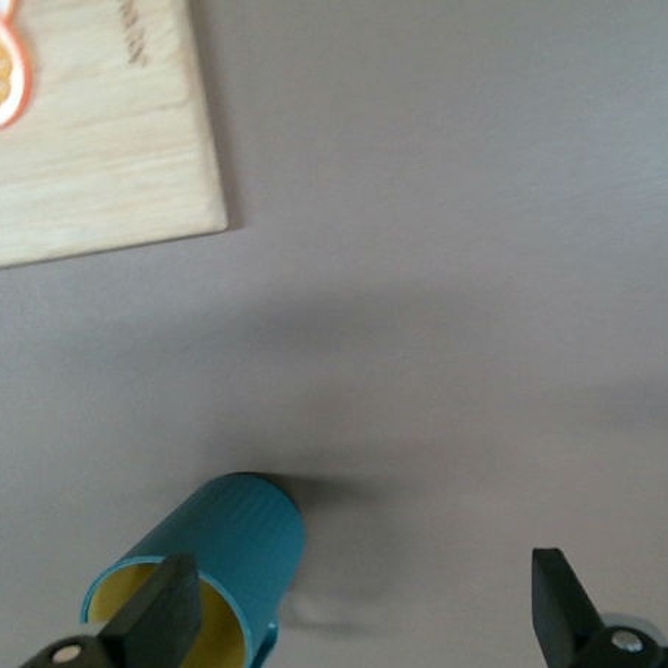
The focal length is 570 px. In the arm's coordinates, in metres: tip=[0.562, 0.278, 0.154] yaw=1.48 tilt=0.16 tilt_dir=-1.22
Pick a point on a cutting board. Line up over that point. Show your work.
Cutting board: pixel (109, 164)
Spot straight below the gripper: (422, 410)
Gap right in the picture: about -0.166 m
Gap up in the picture: about 0.134 m
Picture right, in the arm's axes = (cos(yaw), sin(yaw)) = (cos(1.48), sin(1.48)) = (0.091, 0.996)
Picture up, in the arm's axes = (-sin(yaw), cos(yaw)) = (-0.996, 0.091)
Move = gap right * picture right + gap up * picture up = -0.166 * (0.091, 0.996) + 0.134 * (-0.996, 0.091) = (-0.149, -0.153) m
Target = tip + move = (0.562, 0.278) + (-0.149, -0.153) = (0.413, 0.125) m
Length of the move = sqrt((-0.149)^2 + (-0.153)^2) = 0.214 m
Already lined up (within 0.02 m)? 0.214 >= 0.02, so no
